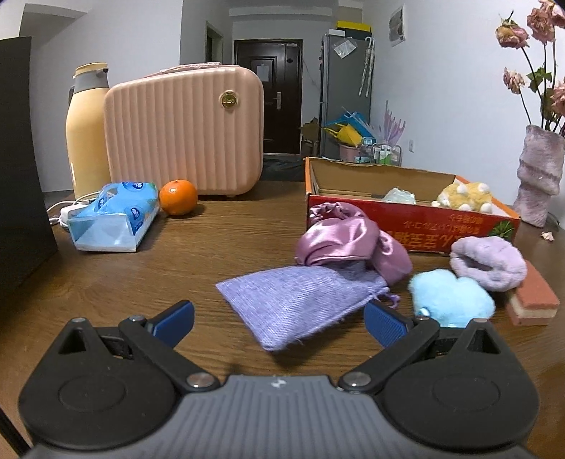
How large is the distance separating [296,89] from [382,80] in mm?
2342

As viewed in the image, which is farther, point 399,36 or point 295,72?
point 295,72

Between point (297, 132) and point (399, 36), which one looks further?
point (297, 132)

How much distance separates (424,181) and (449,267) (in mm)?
257

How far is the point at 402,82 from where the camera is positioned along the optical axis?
175.9 cm

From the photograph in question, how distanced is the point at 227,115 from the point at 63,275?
1.122ft

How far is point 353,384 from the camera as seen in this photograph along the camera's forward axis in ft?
0.188

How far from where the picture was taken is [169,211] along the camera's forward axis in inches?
15.55

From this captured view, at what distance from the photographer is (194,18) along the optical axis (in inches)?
86.10

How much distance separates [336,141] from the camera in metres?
2.764

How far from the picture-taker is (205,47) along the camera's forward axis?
272.4 centimetres

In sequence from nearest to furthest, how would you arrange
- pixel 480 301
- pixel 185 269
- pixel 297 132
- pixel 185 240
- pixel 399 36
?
pixel 480 301 < pixel 185 269 < pixel 185 240 < pixel 399 36 < pixel 297 132

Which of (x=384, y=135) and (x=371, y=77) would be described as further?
(x=371, y=77)

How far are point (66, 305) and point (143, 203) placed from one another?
7.02 inches

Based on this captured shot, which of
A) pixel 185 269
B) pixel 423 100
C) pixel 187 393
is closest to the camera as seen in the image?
pixel 187 393

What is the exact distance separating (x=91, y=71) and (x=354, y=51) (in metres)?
2.850

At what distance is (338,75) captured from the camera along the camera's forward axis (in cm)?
255.0

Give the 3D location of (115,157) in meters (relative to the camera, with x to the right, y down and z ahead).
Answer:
(-0.319, -0.140, 0.426)

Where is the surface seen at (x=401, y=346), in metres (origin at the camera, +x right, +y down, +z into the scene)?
(0.038, 0.037, 0.074)

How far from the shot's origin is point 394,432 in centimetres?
3.8

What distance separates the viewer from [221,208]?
0.438 meters

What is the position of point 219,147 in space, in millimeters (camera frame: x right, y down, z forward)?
(-106, -138, 427)

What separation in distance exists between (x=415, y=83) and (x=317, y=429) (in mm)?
2062
